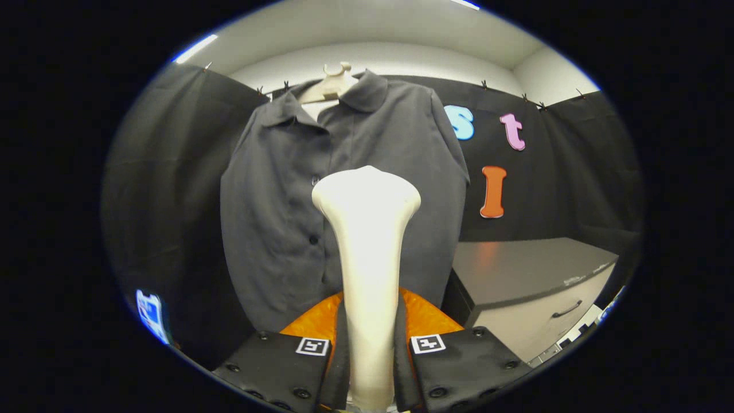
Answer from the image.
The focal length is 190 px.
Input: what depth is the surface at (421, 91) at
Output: About 27.9 cm
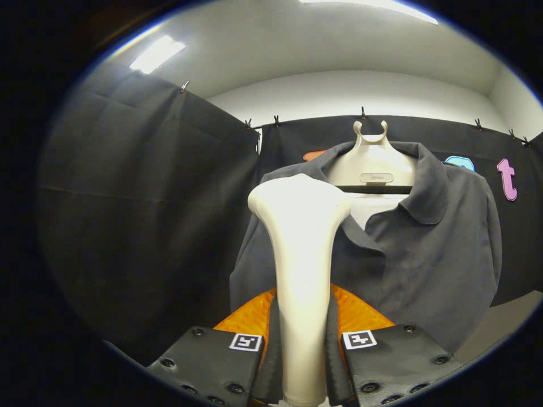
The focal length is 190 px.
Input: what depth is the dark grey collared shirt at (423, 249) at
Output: About 17.5 cm
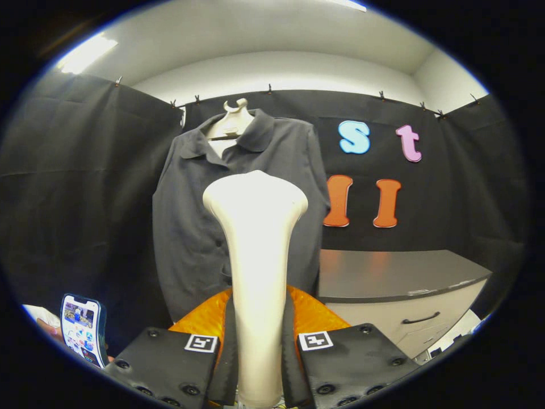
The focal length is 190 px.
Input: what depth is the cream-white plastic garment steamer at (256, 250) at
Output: About 12.1 cm
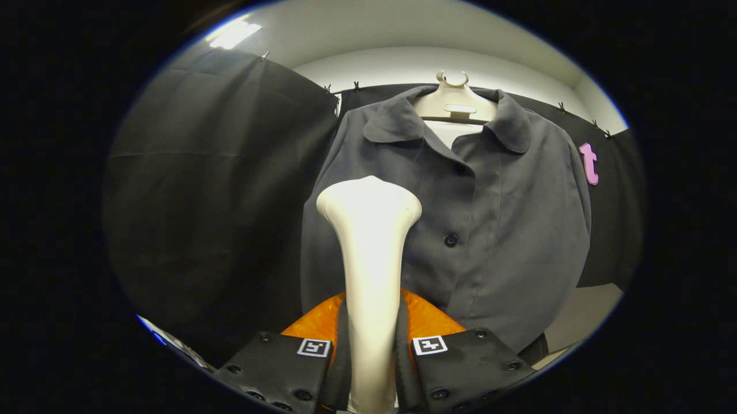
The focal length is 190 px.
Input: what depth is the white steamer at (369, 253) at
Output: About 12.5 cm
